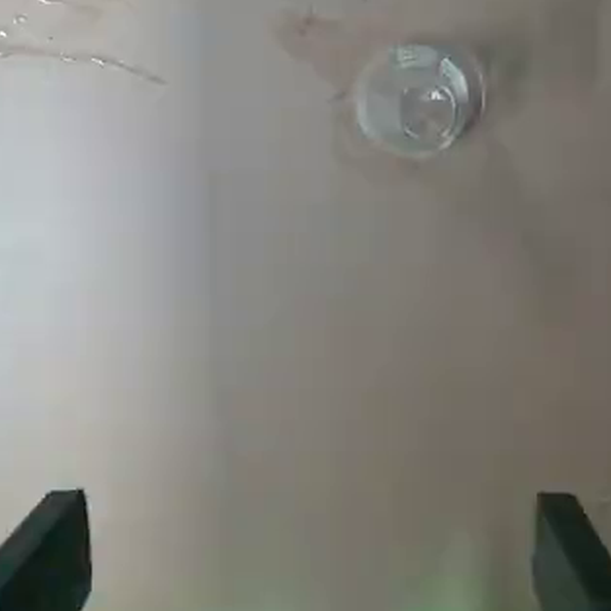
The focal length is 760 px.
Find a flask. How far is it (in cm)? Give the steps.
Location: (416, 100)
Edges: (352, 101), (485, 101)
Size in the image = 485 − 352 = 133 px
Physical size ≈ 10.0 cm
Distance = focal length × physical size / size in the image = 760 × 10.0 / 133 = 57.1 cm
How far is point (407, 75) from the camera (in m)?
0.57
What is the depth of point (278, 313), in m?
0.61
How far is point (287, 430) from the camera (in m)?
0.63
